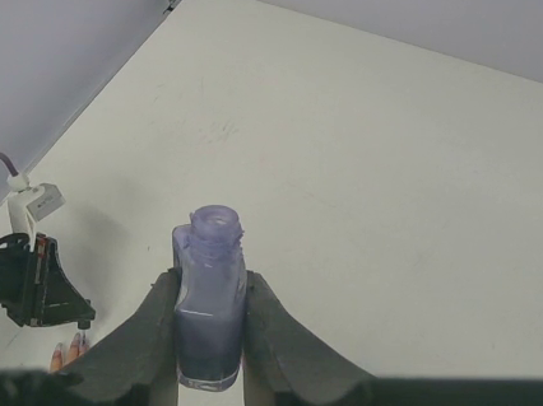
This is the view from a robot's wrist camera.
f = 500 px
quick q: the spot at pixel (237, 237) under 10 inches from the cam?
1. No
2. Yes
2. Yes

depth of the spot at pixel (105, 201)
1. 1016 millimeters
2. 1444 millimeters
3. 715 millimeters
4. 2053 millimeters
3. 715 millimeters

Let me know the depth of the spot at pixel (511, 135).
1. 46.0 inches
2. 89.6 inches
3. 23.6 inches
3. 23.6 inches

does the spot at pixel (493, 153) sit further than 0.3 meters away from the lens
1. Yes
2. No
1. Yes

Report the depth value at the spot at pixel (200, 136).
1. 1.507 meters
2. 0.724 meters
2. 0.724 meters

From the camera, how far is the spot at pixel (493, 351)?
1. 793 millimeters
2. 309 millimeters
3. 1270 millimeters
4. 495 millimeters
4. 495 millimeters

